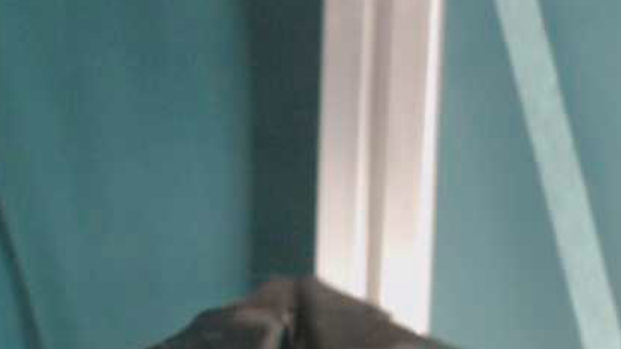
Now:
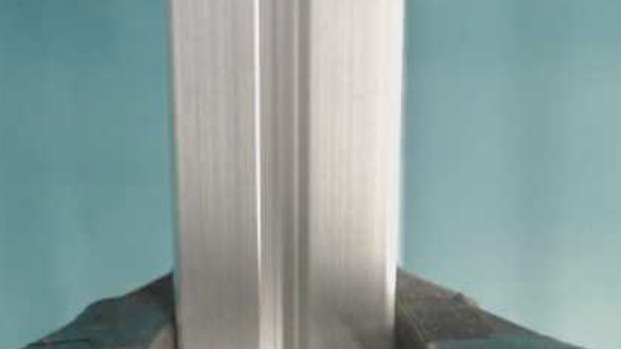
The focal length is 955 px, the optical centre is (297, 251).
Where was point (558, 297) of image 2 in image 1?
out of view
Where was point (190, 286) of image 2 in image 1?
moved
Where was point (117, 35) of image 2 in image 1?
[209, 215]
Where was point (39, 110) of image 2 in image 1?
[136, 331]
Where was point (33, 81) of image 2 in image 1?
[122, 297]
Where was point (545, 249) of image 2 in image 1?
out of view
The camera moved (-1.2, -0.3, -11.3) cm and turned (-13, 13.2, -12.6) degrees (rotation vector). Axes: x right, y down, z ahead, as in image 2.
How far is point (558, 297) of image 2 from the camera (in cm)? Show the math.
Match in image 1: out of view, so can't triangulate
Depth by eye ~ 44.6 cm
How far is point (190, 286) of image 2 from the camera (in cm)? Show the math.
Match in image 1: it moved, so can't triangulate
Depth by eye ~ 12.6 cm
